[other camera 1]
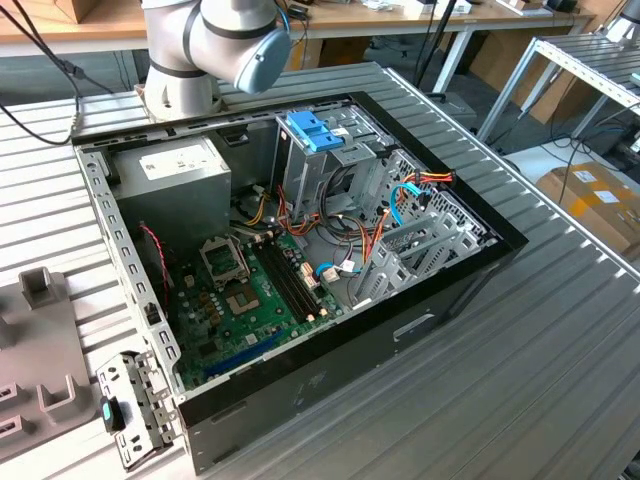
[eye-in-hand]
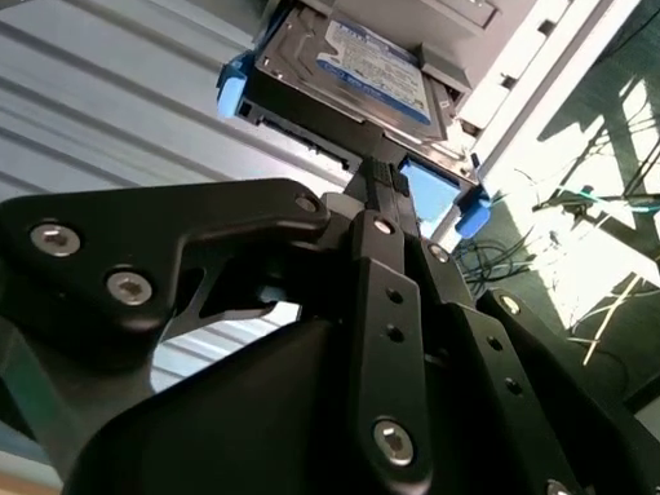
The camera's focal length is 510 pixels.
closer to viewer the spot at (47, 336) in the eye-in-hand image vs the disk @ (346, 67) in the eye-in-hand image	the spot at (47, 336) in the eye-in-hand image
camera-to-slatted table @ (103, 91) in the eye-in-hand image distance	14 inches
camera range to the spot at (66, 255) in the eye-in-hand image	3 inches
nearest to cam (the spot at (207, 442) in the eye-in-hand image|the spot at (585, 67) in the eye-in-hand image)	the spot at (207, 442) in the eye-in-hand image
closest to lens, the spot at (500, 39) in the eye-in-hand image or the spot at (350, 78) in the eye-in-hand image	the spot at (350, 78) in the eye-in-hand image
